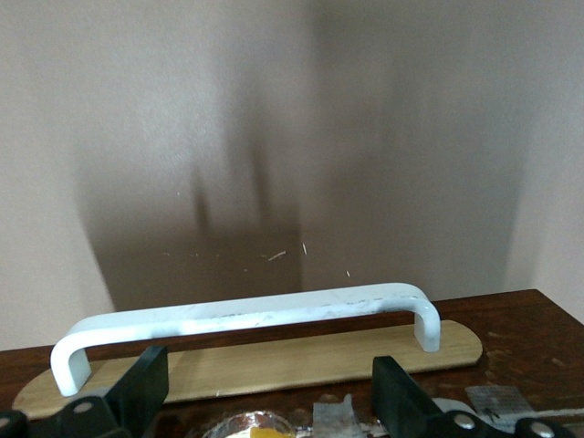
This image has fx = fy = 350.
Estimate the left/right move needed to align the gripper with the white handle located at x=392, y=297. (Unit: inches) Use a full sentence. To line the gripper up with the white handle located at x=392, y=297, it needs to move 2.2 in to the right.
